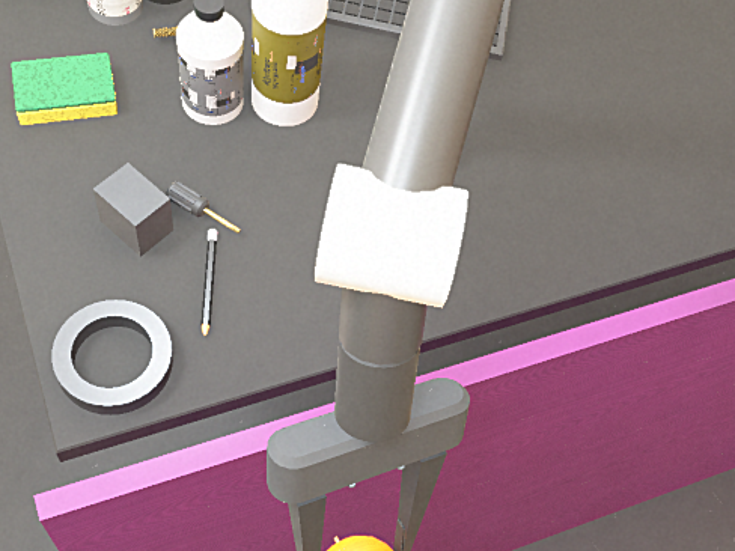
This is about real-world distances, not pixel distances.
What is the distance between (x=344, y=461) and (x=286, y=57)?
57.4cm

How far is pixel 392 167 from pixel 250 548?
656mm

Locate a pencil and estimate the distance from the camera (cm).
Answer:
(208, 280), 104.6 cm

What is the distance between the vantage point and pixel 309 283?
1067 millimetres

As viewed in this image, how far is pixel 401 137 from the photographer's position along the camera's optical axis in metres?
0.505

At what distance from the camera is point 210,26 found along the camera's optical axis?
104.3cm

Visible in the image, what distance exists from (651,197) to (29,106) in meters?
0.695

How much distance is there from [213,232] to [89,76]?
233 millimetres

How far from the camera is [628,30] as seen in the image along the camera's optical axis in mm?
1291

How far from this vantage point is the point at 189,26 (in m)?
1.053

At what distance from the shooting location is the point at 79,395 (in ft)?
3.139

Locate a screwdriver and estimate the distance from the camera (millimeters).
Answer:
(195, 203), 1075 millimeters

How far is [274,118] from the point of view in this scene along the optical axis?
1151 millimetres

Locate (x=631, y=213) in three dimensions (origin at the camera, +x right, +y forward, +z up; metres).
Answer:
(0.299, 1.154, 0.071)

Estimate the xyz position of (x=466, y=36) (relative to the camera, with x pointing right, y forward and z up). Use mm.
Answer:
(49, 511, 119)

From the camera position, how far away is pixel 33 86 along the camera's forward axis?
1.117 metres

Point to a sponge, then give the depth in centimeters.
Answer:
(64, 88), 112.0 centimeters
